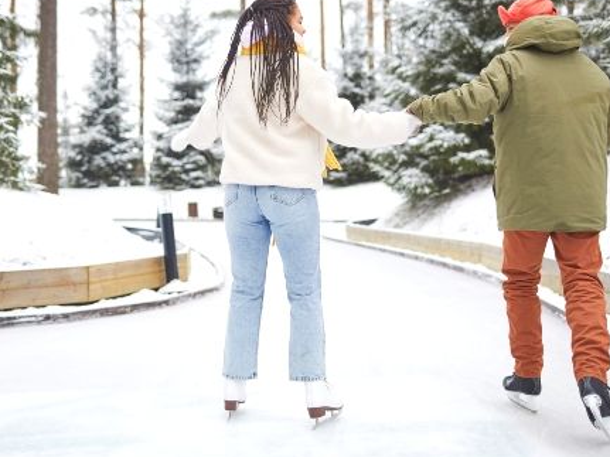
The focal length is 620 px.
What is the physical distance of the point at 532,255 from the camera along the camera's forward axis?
9.76ft

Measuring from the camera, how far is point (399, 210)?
15.1 metres

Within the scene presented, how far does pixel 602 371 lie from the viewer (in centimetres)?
272

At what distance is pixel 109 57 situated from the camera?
2931cm

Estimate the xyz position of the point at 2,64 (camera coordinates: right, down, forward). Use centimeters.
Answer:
(-538, -292, 1076)

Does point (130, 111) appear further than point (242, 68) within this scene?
Yes

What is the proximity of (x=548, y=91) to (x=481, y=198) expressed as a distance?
965cm

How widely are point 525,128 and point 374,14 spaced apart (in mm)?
25771

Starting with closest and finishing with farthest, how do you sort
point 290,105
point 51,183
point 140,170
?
point 290,105, point 51,183, point 140,170

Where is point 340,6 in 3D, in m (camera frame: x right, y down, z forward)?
(1.64, -10.35, 28.96)

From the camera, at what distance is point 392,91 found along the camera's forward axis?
1309 centimetres

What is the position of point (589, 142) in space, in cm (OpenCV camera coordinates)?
(126, -39, 284)

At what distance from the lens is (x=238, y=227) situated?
2884 mm

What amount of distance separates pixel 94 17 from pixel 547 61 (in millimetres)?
29420

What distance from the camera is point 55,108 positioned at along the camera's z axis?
1348 centimetres

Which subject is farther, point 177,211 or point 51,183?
point 177,211

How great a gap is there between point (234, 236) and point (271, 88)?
0.70 metres

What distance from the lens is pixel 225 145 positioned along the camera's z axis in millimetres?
2943

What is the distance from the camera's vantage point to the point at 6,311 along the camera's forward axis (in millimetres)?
5274

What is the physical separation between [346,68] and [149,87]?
415 inches

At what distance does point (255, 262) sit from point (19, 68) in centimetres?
1115

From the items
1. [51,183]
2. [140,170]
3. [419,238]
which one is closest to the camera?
[419,238]

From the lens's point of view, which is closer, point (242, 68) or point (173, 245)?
point (242, 68)
